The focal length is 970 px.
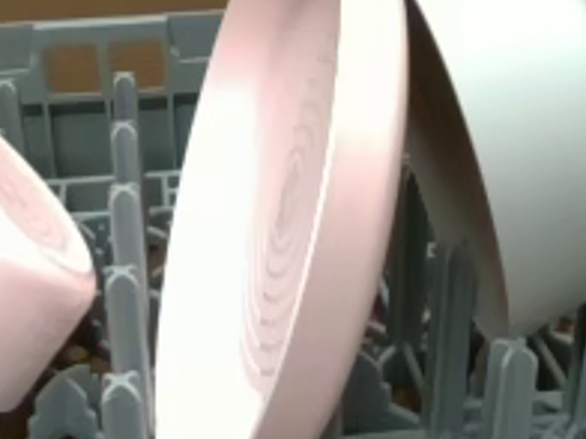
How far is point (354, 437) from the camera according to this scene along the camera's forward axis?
1.102ft

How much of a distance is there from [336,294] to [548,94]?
0.279 feet

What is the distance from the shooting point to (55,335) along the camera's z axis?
0.904ft

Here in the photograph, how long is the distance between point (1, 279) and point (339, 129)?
11.3 centimetres

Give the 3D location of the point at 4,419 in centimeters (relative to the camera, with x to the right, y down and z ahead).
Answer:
(-10.7, 7.3, 36.2)

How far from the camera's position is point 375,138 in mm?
196

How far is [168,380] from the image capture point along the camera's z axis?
12.41 inches

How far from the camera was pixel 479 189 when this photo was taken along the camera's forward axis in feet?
0.817

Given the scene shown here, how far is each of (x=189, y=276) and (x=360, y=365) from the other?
0.068m

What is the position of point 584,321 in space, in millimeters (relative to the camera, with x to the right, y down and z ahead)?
(100, 34, 341)

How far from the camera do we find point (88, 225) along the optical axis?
44.7 centimetres

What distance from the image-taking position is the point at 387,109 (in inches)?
7.77

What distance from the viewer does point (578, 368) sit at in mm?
346

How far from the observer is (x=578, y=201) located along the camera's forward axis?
0.248 metres

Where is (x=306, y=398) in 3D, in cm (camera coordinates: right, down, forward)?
(0.3, 3.7, 20.9)

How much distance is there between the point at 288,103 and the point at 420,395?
119 mm

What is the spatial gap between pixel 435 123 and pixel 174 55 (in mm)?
231
